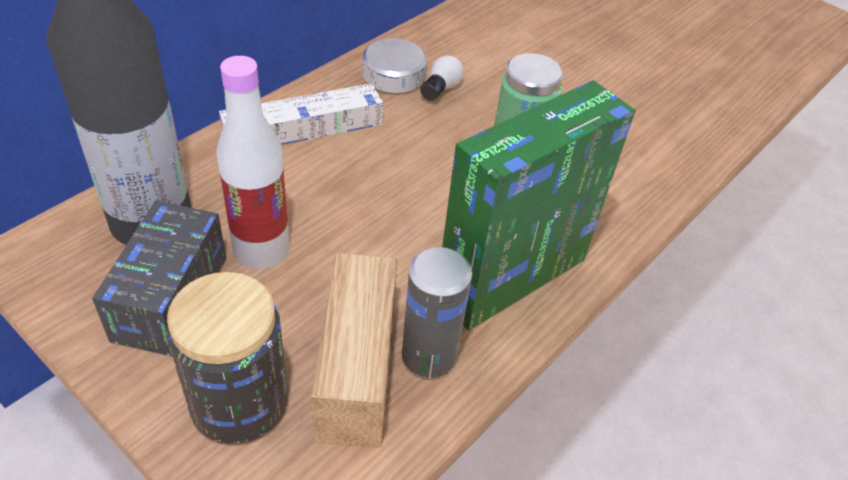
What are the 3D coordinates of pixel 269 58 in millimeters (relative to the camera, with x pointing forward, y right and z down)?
(1468, -293, -345)

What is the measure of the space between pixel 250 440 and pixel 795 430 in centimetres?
126.3

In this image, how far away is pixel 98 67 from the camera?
647mm

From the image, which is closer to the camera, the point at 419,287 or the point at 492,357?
the point at 419,287

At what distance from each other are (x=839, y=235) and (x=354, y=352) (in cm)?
168.1

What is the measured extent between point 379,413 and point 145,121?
1.113 feet

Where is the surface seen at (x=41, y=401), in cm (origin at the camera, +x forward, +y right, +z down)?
(146.6, -72.5, 30.6)

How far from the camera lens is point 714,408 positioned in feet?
5.12

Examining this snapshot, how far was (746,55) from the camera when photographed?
3.758 feet

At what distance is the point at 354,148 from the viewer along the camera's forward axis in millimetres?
944

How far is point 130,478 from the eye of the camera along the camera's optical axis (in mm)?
1377

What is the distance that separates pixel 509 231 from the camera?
68.8cm

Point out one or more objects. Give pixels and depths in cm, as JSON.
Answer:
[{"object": "can", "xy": [394, 65], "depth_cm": 100.6}, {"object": "bulb", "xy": [442, 77], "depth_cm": 100.1}]

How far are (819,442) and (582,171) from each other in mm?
1137

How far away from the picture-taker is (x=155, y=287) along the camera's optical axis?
0.69 metres

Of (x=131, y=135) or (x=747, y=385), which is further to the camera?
(x=747, y=385)

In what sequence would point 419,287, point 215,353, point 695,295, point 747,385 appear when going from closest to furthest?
1. point 215,353
2. point 419,287
3. point 747,385
4. point 695,295

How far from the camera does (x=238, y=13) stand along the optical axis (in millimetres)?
1350
